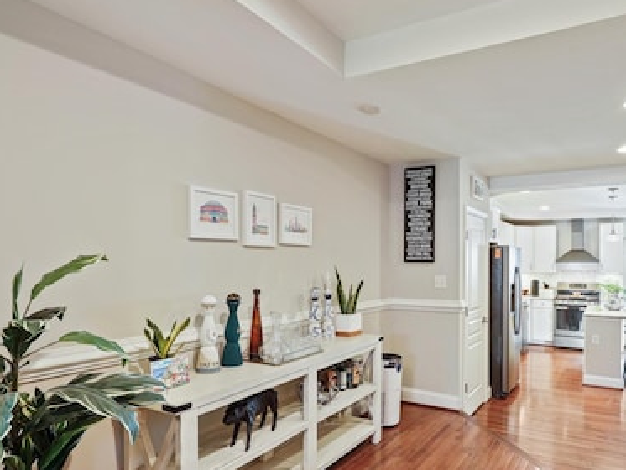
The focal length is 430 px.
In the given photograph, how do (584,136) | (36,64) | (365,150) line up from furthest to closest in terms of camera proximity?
(365,150), (584,136), (36,64)

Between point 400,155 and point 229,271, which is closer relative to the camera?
point 229,271

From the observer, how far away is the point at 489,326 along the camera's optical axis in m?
4.27

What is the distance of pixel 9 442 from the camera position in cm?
133

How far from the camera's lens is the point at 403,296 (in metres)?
4.00

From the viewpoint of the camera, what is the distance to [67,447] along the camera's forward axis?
139 cm

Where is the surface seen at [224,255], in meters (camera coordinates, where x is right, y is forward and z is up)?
(-0.48, 2.59, -0.13)

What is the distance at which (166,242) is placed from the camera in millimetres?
2278

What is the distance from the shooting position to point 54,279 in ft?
4.59

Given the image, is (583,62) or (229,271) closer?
(583,62)

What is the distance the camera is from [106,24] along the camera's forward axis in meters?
2.01

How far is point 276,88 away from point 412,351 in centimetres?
262

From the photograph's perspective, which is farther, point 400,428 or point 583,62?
point 400,428

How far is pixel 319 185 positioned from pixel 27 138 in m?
1.85

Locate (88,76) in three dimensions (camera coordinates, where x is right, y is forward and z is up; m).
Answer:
(-0.91, 2.04, 0.65)

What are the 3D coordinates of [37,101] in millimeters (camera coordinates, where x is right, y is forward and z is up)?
(-1019, 1883, 496)

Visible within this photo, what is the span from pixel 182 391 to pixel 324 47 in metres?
1.69

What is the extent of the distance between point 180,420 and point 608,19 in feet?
7.43

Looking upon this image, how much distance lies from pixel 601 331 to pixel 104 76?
5214 mm

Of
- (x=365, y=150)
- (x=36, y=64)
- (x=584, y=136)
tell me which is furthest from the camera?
(x=365, y=150)

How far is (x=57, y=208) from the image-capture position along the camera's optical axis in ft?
6.24

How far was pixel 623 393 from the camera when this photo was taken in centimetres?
415

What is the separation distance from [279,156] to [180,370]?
152 cm
